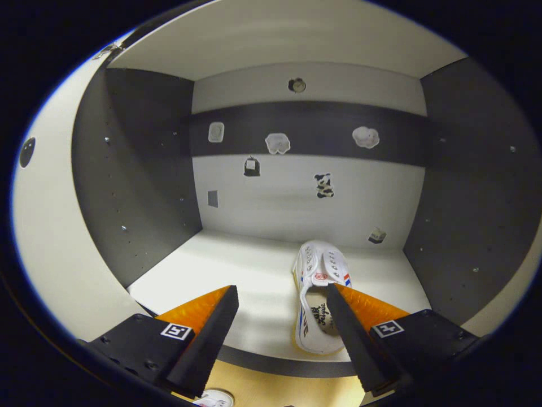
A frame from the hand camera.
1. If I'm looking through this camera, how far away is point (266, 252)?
Approximately 352 mm.
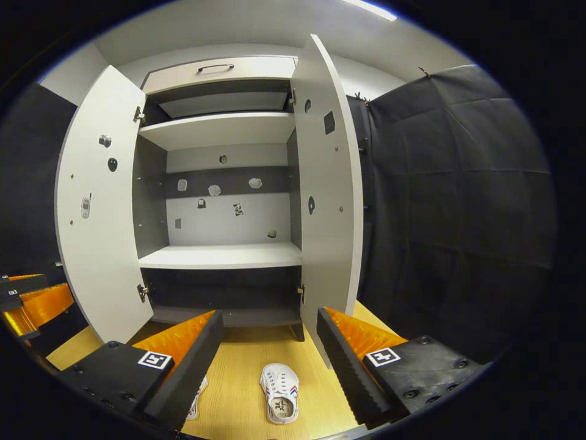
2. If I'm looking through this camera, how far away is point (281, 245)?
Approximately 673 mm.
